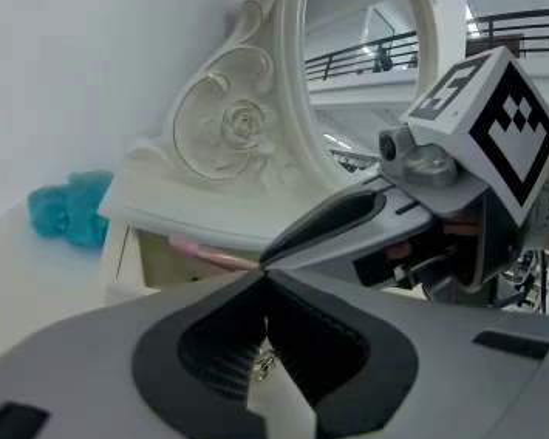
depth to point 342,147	44.0 cm
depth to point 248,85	26.8 cm
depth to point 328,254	12.3 cm
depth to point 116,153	24.8 cm
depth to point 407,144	13.6 cm
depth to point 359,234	12.4 cm
